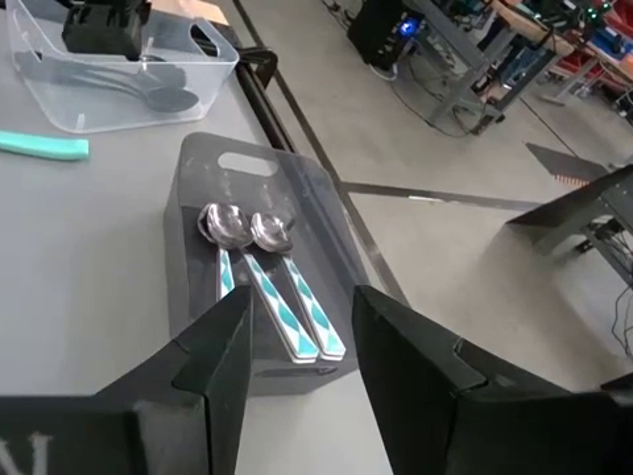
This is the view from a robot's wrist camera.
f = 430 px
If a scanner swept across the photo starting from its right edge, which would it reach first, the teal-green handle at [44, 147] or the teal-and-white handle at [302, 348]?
the teal-and-white handle

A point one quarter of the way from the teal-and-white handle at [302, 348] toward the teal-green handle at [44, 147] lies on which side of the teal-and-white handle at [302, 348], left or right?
left

